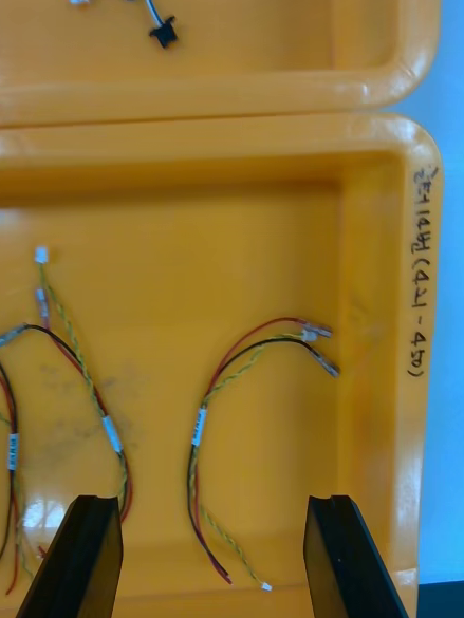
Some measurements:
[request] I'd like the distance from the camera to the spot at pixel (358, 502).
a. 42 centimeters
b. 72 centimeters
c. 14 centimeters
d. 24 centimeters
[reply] d
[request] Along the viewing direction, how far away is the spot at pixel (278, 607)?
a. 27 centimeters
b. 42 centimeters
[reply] a
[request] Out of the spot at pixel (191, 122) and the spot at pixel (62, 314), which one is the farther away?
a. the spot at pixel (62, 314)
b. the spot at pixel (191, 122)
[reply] a
